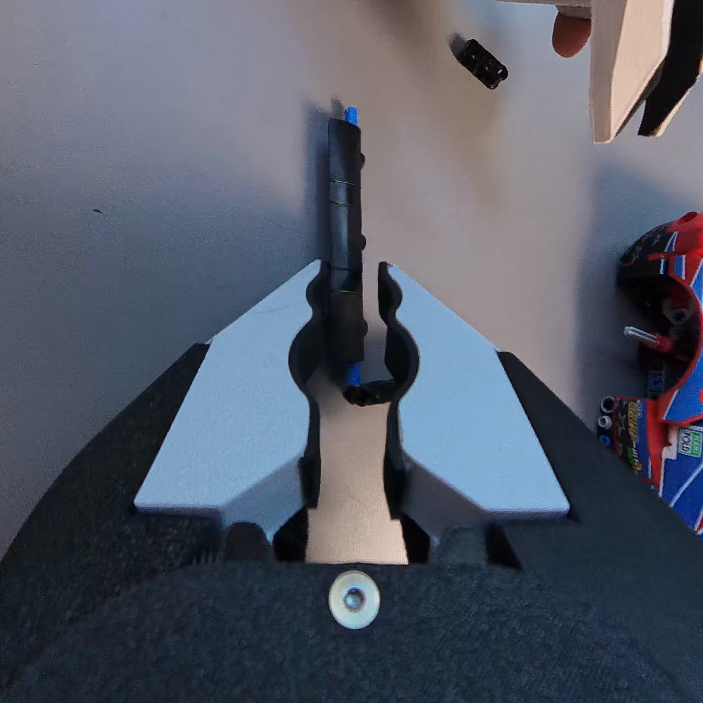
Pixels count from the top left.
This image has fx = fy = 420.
**Quick one: depth of point (33, 209)?**
5 in.

**need distance point (532, 11) to point (277, 357)**
9 in.

**What's the camera depth reading for point (350, 321)?**
6 in.

**Distance of point (532, 11) from the lens?**
7 in.

**between point (609, 33) and point (294, 527) which is further from camera**
Point (294, 527).

**What's the range from the camera to point (365, 306)?**
6 in.

